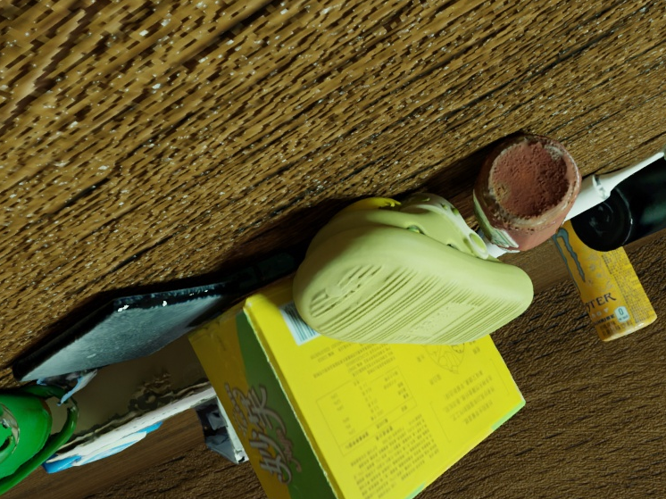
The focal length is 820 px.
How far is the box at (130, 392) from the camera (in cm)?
62.7
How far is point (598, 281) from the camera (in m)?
0.81
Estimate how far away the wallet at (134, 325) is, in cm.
49.6
